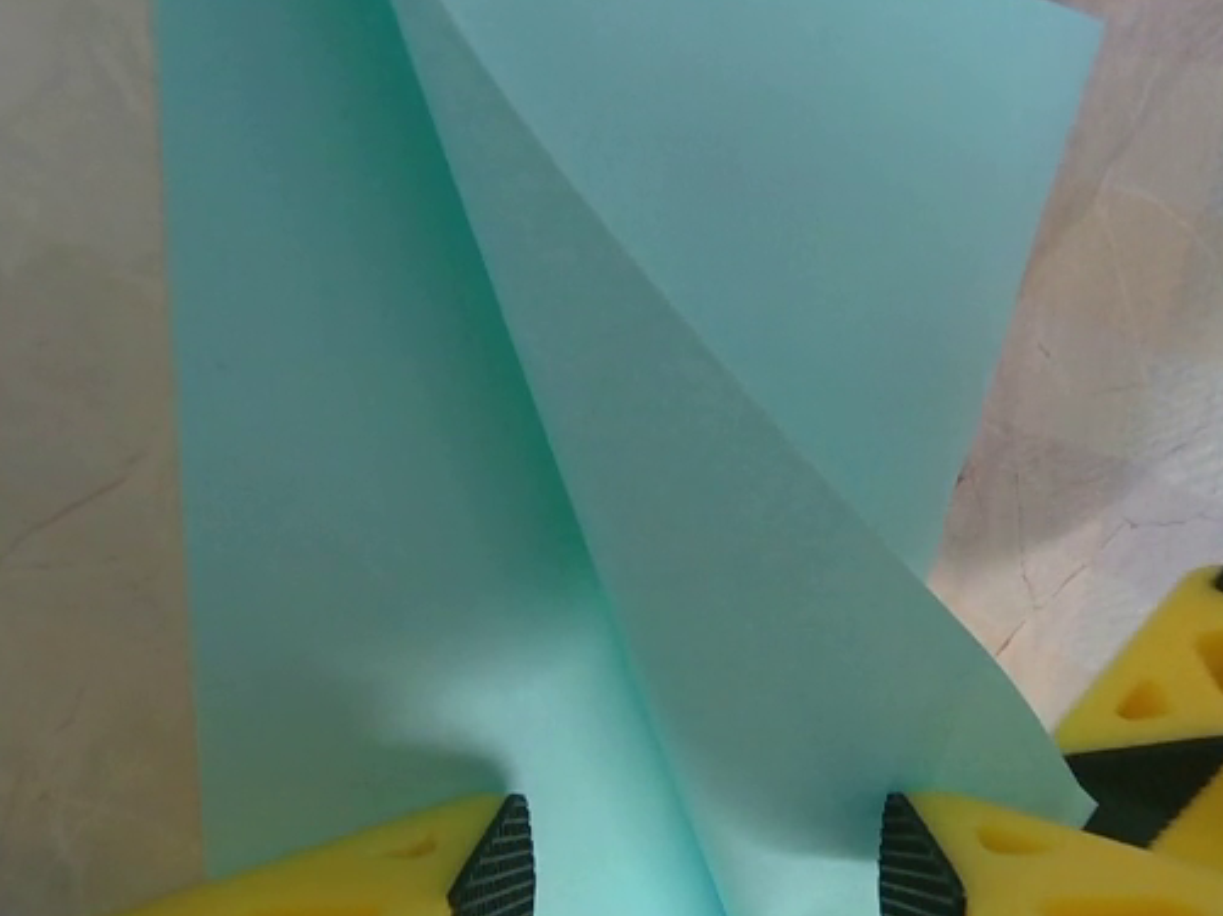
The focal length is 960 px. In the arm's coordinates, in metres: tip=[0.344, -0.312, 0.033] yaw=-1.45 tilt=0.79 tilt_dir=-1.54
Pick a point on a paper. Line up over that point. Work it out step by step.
Paper: pixel (749, 147)
Going straight down, the gripper lands at: (658, 805)
Offset right in the image ~ 0.018 m
Offset up in the image ~ 0.061 m
Image right, in the arm's axes = (cos(yaw), sin(yaw)) = (cos(-1.45), sin(-1.45)) = (0.121, -0.993)
Image up, in the arm's axes = (-sin(yaw), cos(yaw)) = (0.993, 0.121)
Move = offset right * image right + offset up * image up = 0.018 * (0.121, -0.993) + 0.061 * (0.993, 0.121) = (0.063, -0.010) m
Goal = tip + move = (0.344, -0.312) + (0.063, -0.010) = (0.407, -0.322) m
Length of the move = sqrt(0.063**2 + (-0.010)**2) = 0.064 m
Lined up before the move (within 0.02 m)? 0.064 >= 0.02, so no
